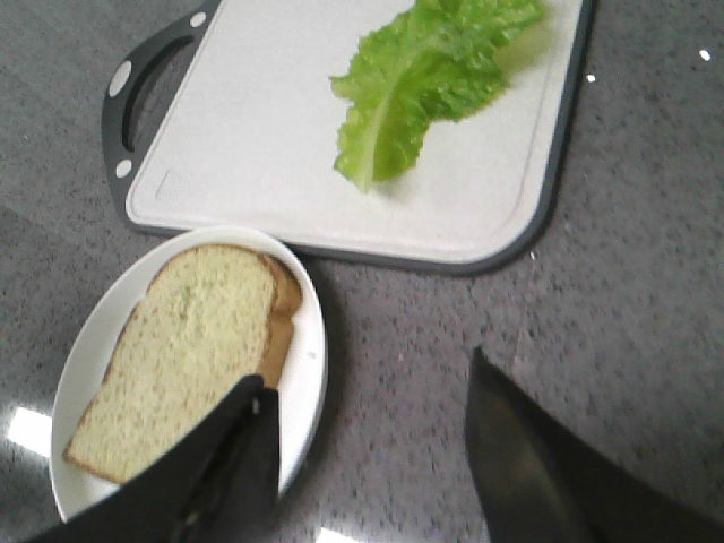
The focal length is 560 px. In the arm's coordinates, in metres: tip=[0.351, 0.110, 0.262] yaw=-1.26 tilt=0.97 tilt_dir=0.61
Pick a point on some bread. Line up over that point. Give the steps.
Bread: at (209, 325)
Going straight down, the gripper lands at: (520, 504)
Offset right in the image ≈ -0.151 m
Offset up in the image ≈ 0.100 m
Image right, in the arm's axes = (cos(yaw), sin(yaw)) = (cos(-1.26), sin(-1.26)) = (0.306, -0.952)
Image up, in the arm's axes = (-sin(yaw), cos(yaw)) = (0.952, 0.306)
Move = offset right × image right + offset up × image up = -0.151 × (0.306, -0.952) + 0.100 × (0.952, 0.306) = (0.049, 0.174) m
New position = tip + move = (0.351, 0.110) + (0.049, 0.174) = (0.400, 0.284) m
Distance to move = √(0.049² + 0.174²) = 0.181 m
Already lined up (within 0.02 m)? 0.181 ≥ 0.02, so no
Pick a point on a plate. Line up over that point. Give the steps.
Plate: at (302, 384)
Going straight down, the gripper lands at: (520, 504)
Offset right in the image ≈ -0.098 m
Offset up in the image ≈ 0.062 m
Image right, in the arm's axes = (cos(yaw), sin(yaw)) = (cos(-1.26), sin(-1.26)) = (0.306, -0.952)
Image up, in the arm's axes = (-sin(yaw), cos(yaw)) = (0.952, 0.306)
Move = offset right × image right + offset up × image up = -0.098 × (0.306, -0.952) + 0.062 × (0.952, 0.306) = (0.029, 0.112) m
New position = tip + move = (0.351, 0.110) + (0.029, 0.112) = (0.380, 0.222) m
Distance to move = √(0.029² + 0.112²) = 0.116 m
Already lined up (within 0.02 m)? 0.116 ≥ 0.02, so no
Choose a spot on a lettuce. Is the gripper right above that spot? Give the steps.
Lettuce: at (425, 68)
Going straight down, the gripper lands at: (520, 504)
Offset right in the image ≈ -0.009 m
Offset up in the image ≈ 0.234 m
Image right, in the arm's axes = (cos(yaw), sin(yaw)) = (cos(-1.26), sin(-1.26)) = (0.306, -0.952)
Image up, in the arm's axes = (-sin(yaw), cos(yaw)) = (0.952, 0.306)
Move = offset right × image right + offset up × image up = -0.009 × (0.306, -0.952) + 0.234 × (0.952, 0.306) = (0.220, 0.080) m
New position = tip + move = (0.351, 0.110) + (0.220, 0.080) = (0.571, 0.190) m
Distance to move = √(0.220² + 0.080²) = 0.234 m
Lined up (within 0.02 m)? 0.234 ≥ 0.02, so no
